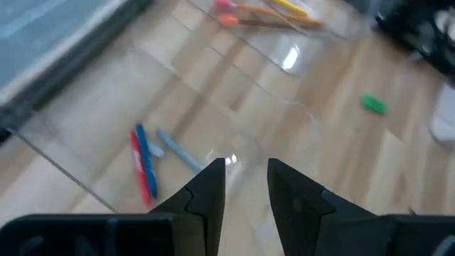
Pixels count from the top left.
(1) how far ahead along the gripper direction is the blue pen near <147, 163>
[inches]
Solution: Counting only the direction the gripper points, the blue pen near <147, 163> is ahead of the jaw tips by 5.2 in.
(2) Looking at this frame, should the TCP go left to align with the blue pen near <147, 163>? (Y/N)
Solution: Y
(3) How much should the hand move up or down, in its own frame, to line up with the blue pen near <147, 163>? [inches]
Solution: In the gripper frame, the vertical correction needed to align with the blue pen near <147, 163> is 2.6 in down.
